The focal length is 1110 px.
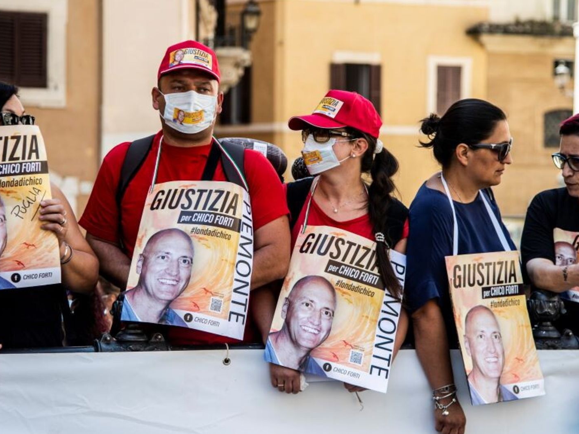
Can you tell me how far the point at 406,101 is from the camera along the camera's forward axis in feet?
106

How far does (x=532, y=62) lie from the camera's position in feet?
108

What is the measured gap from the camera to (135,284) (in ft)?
13.4

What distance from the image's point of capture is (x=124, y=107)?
14.4 meters

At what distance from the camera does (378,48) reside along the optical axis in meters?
32.4

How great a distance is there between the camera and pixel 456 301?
4.25m

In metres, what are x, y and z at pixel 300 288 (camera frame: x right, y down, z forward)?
(0.04, 0.27, 4.20)

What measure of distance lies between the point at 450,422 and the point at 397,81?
94.0 feet

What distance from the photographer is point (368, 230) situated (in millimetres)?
4265

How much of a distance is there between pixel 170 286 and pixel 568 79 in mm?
25411

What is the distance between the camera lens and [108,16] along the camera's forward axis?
14.4 m

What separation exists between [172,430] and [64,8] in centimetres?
1127

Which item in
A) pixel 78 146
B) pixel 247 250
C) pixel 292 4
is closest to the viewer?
pixel 247 250

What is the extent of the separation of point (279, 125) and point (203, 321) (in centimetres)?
2816

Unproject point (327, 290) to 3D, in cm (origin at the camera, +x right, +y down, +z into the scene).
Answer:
(14, 28, 421)

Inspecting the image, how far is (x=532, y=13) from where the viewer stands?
33.2 meters

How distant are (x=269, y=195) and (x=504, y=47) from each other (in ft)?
97.4

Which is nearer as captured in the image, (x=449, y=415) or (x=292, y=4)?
(x=449, y=415)

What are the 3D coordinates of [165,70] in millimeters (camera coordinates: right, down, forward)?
(-484, -573, 4314)

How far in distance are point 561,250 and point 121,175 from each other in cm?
184

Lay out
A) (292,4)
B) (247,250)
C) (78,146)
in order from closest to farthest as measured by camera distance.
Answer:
(247,250) → (78,146) → (292,4)

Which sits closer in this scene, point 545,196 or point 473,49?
point 545,196
